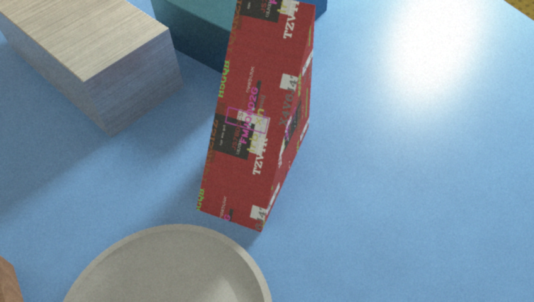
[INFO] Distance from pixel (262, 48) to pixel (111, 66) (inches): 4.7
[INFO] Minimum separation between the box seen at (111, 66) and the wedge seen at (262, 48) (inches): 2.7
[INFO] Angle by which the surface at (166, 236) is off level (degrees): 30
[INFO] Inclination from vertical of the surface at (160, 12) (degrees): 0
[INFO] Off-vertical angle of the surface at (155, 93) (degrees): 0
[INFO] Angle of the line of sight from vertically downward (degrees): 37
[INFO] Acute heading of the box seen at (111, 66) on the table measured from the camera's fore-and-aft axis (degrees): 44
